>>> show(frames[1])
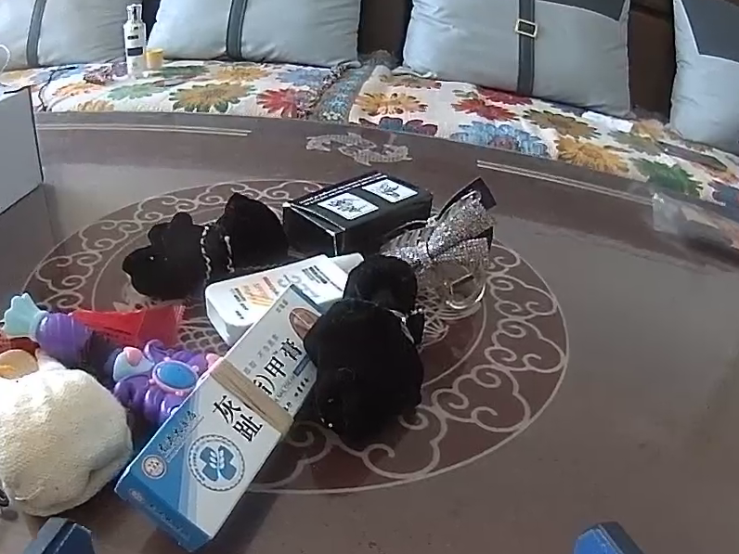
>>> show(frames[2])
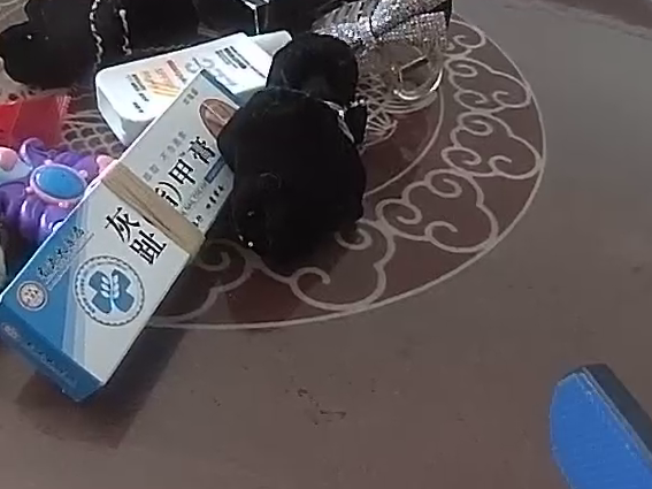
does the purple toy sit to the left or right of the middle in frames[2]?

left

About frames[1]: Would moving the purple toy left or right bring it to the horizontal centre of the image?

right

